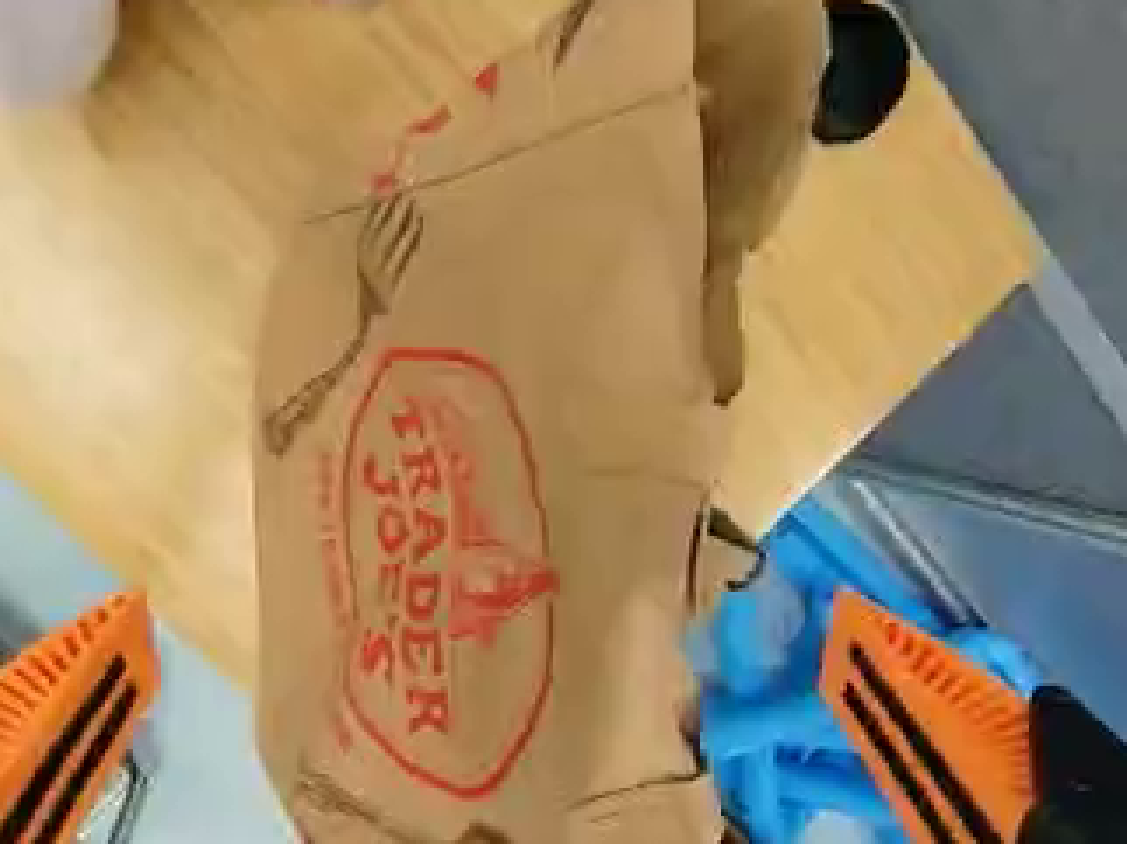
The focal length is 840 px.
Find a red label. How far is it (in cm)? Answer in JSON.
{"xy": [442, 520], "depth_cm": 35.3}
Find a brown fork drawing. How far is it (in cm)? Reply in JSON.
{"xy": [393, 222], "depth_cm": 30.0}
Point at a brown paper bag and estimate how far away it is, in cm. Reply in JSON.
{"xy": [505, 327], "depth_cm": 27.9}
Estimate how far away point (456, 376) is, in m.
0.32
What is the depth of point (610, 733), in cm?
23.8
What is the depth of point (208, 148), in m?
0.47
